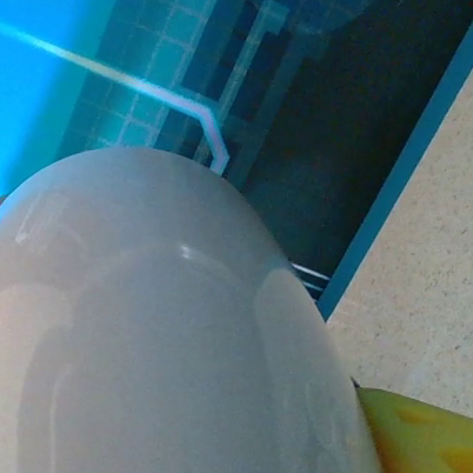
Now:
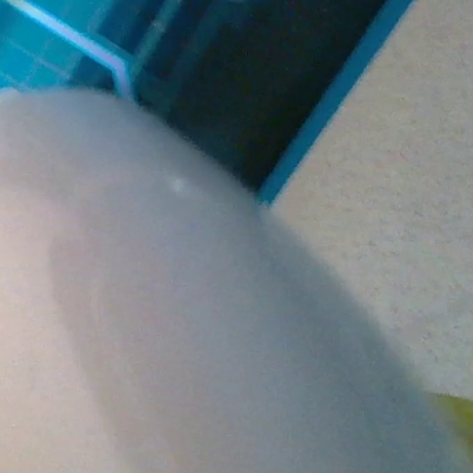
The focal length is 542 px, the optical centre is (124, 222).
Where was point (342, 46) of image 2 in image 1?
[437, 58]
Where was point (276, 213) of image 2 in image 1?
[384, 239]
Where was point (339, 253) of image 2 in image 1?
[459, 278]
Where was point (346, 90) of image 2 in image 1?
[447, 103]
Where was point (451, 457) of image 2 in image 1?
on the gripper
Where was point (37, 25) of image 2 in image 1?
[124, 88]
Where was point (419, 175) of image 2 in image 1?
out of view
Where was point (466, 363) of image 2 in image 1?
out of view
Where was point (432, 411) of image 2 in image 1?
on the gripper
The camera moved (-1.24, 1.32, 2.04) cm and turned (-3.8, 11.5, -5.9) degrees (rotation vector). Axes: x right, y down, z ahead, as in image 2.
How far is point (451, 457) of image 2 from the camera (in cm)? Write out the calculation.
Same point in image 1: it moves with the camera, so can't triangulate
Estimated depth ~ 7.9 cm
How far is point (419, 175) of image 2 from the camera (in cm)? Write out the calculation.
Same point in image 1: out of view, so can't triangulate
Estimated depth ~ 49.9 cm
